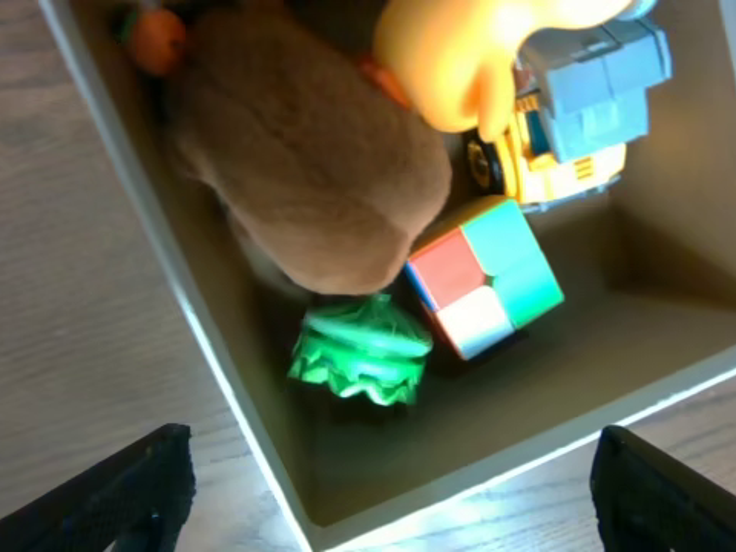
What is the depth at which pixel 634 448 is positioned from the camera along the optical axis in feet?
0.262

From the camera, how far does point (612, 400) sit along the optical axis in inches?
6.49

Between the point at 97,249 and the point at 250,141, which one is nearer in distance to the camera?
the point at 250,141

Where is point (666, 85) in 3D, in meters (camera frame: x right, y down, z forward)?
(0.112, -0.072, 0.182)

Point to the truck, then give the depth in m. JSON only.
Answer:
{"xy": [575, 114], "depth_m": 0.168}

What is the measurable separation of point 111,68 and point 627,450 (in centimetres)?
15.6

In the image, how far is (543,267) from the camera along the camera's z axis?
7.68 inches

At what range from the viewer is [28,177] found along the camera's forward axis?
220 mm

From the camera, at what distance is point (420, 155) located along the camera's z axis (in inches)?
6.42

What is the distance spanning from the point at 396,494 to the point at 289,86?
13.1 cm

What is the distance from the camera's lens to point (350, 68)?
156 millimetres

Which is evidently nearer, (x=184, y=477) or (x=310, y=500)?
(x=184, y=477)

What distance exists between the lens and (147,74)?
173mm

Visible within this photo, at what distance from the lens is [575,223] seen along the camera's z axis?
249 millimetres

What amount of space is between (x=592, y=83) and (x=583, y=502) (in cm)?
23.4

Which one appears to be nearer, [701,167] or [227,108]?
[227,108]

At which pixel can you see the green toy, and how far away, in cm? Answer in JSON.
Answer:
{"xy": [356, 353], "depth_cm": 19.4}

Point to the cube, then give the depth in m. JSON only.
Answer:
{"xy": [483, 276], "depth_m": 0.193}

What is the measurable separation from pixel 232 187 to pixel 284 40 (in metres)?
0.048

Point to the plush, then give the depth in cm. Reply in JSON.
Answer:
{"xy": [313, 169], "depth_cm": 15.4}

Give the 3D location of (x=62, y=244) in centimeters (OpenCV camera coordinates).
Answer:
(-13.7, -1.4, 22.6)
